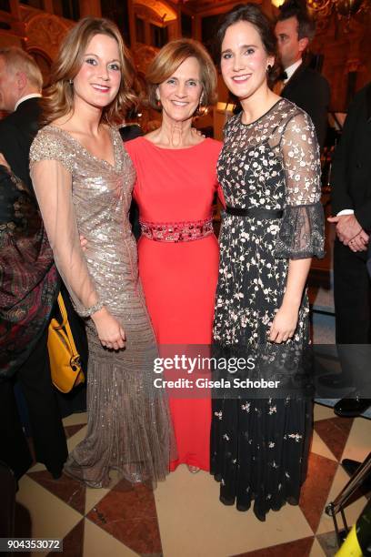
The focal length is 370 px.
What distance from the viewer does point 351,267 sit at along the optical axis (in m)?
2.44

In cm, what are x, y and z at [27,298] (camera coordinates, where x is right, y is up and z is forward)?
(-70, -9, 165)

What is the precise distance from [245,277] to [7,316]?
104 cm

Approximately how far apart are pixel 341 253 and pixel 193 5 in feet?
59.0

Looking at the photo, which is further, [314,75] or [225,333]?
[314,75]

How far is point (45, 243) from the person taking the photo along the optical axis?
1.68 m

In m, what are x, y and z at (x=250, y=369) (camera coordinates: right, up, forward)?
(0.29, -0.41, 1.66)

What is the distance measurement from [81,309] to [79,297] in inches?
2.7

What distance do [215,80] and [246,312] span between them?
1.13 metres

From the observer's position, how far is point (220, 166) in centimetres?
161

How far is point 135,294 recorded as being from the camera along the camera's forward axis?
1.76 m

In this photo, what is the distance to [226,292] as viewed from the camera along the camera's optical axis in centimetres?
169

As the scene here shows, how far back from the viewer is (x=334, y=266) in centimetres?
253

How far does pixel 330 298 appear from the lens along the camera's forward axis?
390cm

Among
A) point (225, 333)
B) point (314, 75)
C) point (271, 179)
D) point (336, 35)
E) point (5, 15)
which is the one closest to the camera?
point (271, 179)

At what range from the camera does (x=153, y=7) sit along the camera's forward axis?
49.2 ft

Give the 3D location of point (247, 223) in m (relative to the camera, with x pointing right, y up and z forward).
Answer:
(0.26, 0.23, 1.52)

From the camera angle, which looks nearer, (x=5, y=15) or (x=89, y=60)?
(x=89, y=60)

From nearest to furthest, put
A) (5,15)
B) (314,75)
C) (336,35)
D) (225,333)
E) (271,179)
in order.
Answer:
1. (271,179)
2. (225,333)
3. (314,75)
4. (5,15)
5. (336,35)

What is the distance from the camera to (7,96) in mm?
2385

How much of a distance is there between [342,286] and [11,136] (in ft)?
7.38

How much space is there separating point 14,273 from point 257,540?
1.62 metres

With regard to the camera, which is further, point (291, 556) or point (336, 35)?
point (336, 35)
